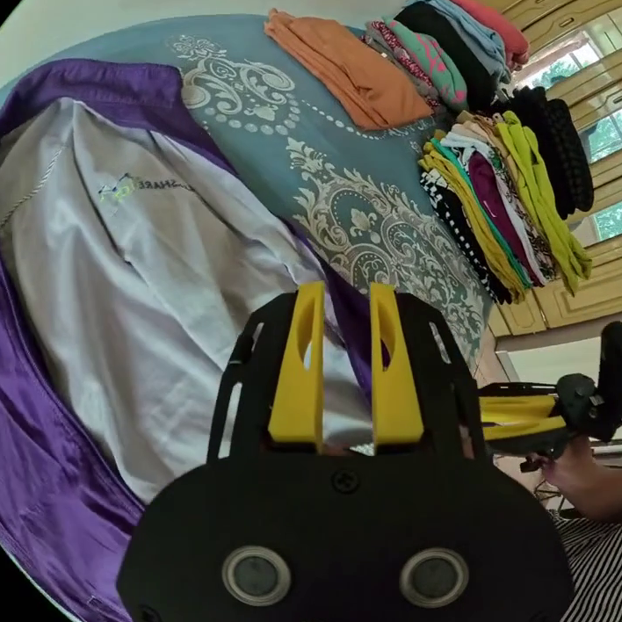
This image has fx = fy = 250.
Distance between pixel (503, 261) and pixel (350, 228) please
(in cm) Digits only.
41.1
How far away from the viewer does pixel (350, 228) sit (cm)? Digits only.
39.3
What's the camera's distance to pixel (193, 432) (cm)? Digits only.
23.0
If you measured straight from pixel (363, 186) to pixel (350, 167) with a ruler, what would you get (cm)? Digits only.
4.8
